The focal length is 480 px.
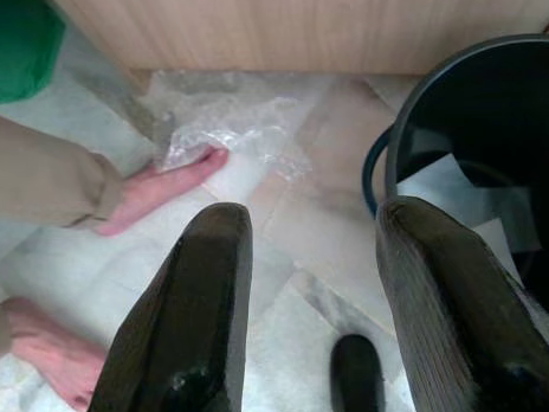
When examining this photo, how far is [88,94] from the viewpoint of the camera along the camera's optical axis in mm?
825

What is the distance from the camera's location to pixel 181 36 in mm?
665

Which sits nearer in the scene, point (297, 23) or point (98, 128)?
point (297, 23)

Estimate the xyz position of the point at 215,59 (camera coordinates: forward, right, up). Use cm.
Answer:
(73.6, -9.0, 22.6)

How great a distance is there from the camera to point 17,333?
65.6 centimetres

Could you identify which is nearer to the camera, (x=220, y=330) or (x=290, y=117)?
(x=220, y=330)

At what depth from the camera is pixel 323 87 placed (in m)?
0.747

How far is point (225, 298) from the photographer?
65 millimetres

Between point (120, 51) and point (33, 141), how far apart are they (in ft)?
0.874

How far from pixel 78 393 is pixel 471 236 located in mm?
736

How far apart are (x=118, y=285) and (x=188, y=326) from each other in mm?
723

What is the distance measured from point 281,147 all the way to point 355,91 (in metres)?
0.145

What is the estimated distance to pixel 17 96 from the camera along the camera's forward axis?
2.782 ft

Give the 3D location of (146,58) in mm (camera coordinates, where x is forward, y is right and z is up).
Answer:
(748, -201, 232)

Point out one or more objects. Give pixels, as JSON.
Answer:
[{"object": "crumpled clear plastic wrapper", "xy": [233, 127]}]

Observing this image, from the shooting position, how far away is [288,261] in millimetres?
707

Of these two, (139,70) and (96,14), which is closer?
(96,14)

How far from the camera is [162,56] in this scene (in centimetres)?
73.0
